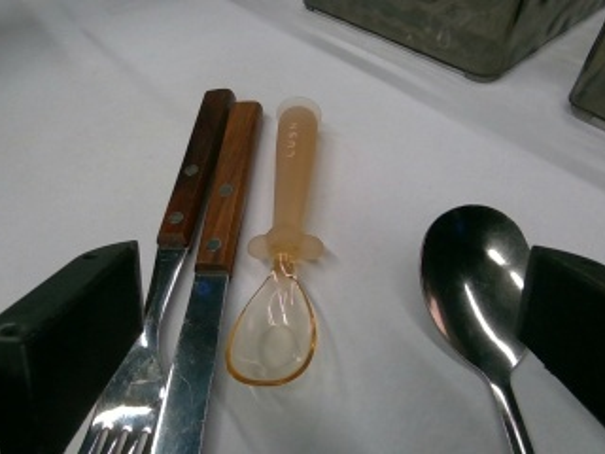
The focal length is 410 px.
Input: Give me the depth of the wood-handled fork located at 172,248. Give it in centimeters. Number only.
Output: 15.4
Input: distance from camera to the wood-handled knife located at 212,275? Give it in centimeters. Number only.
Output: 14.5
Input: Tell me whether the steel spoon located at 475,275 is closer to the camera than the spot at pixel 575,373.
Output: No
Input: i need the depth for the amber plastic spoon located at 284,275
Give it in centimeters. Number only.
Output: 14.1
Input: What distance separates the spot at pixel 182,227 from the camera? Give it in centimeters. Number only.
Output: 15.5
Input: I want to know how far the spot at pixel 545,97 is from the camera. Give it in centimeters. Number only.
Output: 19.1
